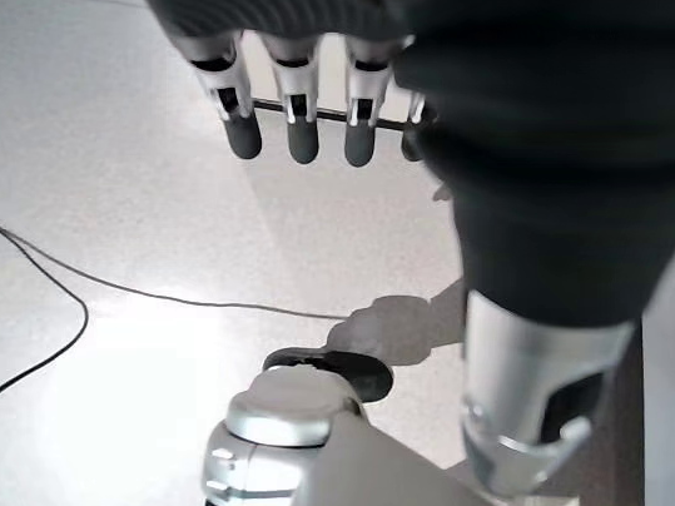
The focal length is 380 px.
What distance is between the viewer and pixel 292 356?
577mm

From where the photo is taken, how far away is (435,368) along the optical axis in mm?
585

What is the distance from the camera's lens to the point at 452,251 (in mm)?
627

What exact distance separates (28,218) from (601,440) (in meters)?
0.95

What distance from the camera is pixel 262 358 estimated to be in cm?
58.0

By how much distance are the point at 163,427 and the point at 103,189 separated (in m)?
0.40

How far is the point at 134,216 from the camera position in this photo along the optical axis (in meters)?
0.64

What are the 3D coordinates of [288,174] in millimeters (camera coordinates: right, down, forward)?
(-82, -130, 661)

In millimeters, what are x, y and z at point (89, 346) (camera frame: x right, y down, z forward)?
(-377, 142, 578)

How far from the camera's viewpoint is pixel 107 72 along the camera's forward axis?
2.283ft

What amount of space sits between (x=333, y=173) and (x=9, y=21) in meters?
0.64

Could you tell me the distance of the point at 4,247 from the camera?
2.069 feet

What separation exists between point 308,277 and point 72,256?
383mm

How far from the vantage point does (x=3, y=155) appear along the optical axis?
671mm
